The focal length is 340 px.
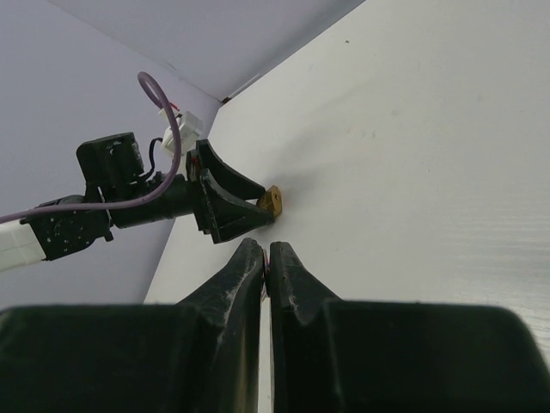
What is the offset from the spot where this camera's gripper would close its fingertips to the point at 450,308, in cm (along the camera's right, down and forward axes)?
(2.1, -0.8, -11.5)

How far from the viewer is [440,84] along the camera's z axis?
0.32m

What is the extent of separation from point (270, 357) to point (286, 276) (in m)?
0.29

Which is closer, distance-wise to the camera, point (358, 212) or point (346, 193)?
point (358, 212)

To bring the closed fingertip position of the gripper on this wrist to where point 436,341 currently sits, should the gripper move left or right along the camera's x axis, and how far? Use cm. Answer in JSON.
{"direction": "right", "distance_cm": 1.8}

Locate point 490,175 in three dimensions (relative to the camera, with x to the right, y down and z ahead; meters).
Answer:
(0.161, -0.021, 0.247)

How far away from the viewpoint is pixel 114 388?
0.095 ft

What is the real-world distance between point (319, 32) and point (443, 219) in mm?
523

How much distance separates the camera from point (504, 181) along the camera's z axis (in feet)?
0.78

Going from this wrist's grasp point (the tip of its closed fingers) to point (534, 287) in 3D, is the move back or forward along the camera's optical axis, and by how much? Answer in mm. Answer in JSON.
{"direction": "forward", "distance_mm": 48}

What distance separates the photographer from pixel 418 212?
284 millimetres

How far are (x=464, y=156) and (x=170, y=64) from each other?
0.83 metres

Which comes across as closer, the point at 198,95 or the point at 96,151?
the point at 96,151

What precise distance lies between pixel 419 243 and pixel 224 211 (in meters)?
0.24

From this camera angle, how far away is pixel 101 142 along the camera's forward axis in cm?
39.1

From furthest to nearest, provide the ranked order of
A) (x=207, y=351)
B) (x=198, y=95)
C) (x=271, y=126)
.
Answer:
1. (x=198, y=95)
2. (x=271, y=126)
3. (x=207, y=351)

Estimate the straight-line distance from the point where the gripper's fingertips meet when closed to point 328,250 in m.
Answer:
0.22

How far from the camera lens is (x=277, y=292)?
0.09 meters

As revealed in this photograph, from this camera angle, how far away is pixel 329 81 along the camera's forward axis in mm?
503

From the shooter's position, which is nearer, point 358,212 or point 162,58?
point 358,212

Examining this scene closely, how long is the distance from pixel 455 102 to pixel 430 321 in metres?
0.32

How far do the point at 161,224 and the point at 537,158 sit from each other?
81.8cm

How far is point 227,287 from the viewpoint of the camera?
0.09m

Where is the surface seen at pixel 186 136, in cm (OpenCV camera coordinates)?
(-10.0, -7.8, 38.8)

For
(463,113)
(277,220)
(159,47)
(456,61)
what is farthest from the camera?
(159,47)

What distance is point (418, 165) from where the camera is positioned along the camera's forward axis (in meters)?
0.30

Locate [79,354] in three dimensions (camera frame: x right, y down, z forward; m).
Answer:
(-0.018, 0.014, 0.031)
